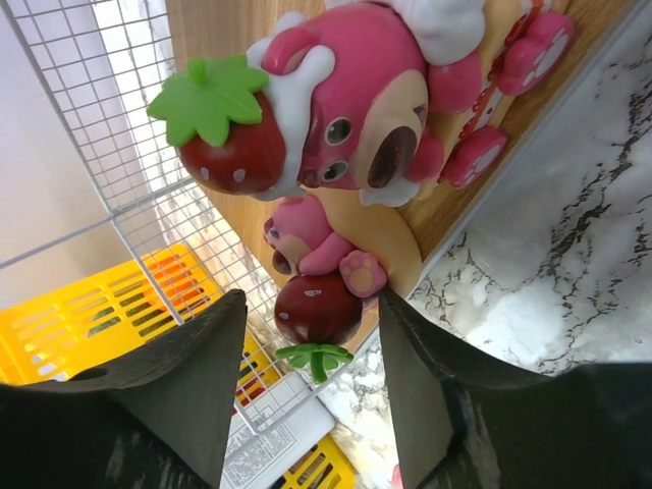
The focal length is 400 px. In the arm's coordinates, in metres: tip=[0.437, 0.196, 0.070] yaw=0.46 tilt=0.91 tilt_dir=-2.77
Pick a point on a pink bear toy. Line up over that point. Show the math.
Pink bear toy: at (358, 112)
Going straight down, the gripper lands at: (312, 299)
Offset right in the image ≈ 0.027 m
Offset up in the image ≈ 0.087 m
Image right, in the arm's axes = (cos(yaw), sin(yaw)) = (cos(0.46), sin(0.46)) = (0.896, 0.444)
Image up, in the arm's axes = (-sin(yaw), cos(yaw)) = (-0.444, 0.896)
Move = offset right * image right + offset up * image up = 0.027 * (0.896, 0.444) + 0.087 * (-0.444, 0.896) = (-0.014, 0.090) m
Goal = tip + move = (0.437, 0.196) + (-0.014, 0.090) = (0.423, 0.286) m
Length of the move = sqrt((-0.014)^2 + 0.090^2) = 0.091 m
Lined up before moving (within 0.02 m)? 0.091 >= 0.02, so no
